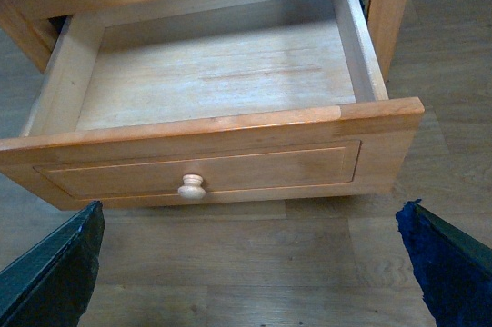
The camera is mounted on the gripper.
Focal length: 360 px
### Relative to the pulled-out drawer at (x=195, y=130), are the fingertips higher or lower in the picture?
The fingertips are lower in the picture.

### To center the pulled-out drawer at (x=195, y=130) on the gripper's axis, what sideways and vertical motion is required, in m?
Move 0.023 m to the left and 0.066 m down.

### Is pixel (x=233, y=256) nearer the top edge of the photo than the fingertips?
No.

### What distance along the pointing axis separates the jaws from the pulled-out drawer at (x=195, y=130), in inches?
Something like 6.2 in.

